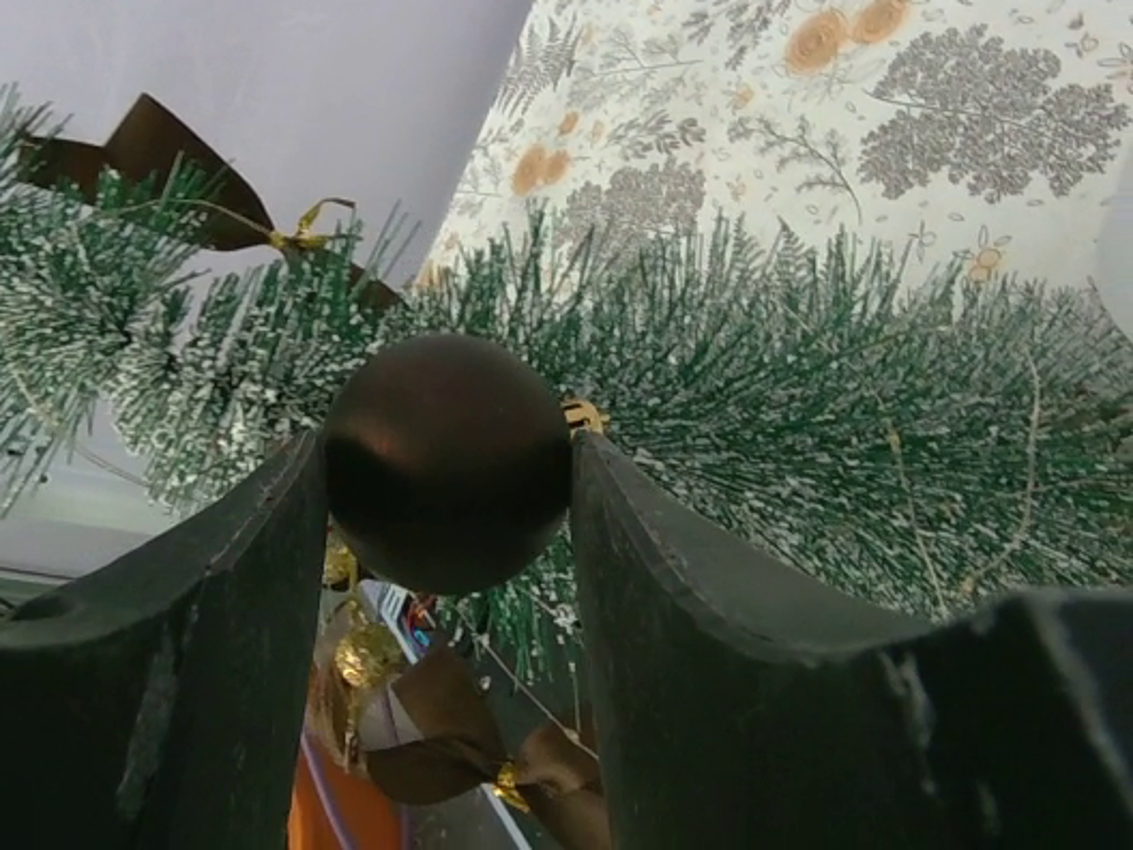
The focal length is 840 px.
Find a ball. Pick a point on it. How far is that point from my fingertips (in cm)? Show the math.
Where the fingertips would meet: at (444, 453), depth: about 14.9 cm
Ball: at (443, 436), depth: about 13.6 cm
Ahead = object depth - fingertip depth = 13.6 - 14.9 = -1.3 cm
Right of the fingertips: about 0.0 cm
Down from the fingertips: about -0.4 cm
Total distance = sqrt(ahead^2 + right^2 + down^2) = sqrt((-1.3)^2 + 0.0^2 + (-0.4)^2) = 1.4 cm
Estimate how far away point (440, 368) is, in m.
0.142
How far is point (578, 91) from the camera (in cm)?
69.5
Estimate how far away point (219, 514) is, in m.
0.103
